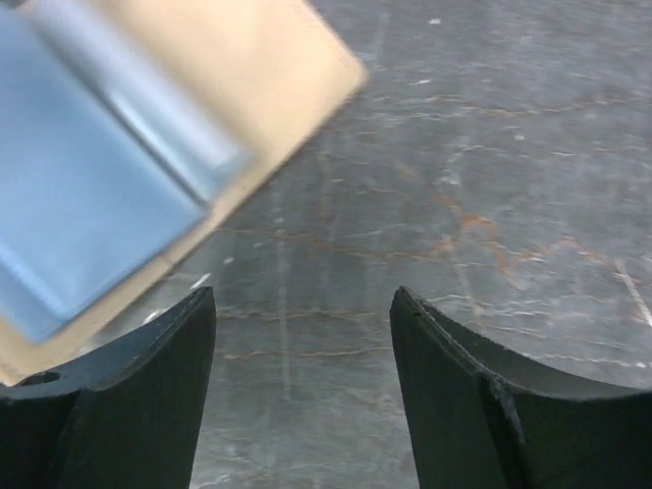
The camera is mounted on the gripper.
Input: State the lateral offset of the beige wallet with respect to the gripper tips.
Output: About 1.8 centimeters left, I think.
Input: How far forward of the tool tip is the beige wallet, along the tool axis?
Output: 8.5 centimeters more.
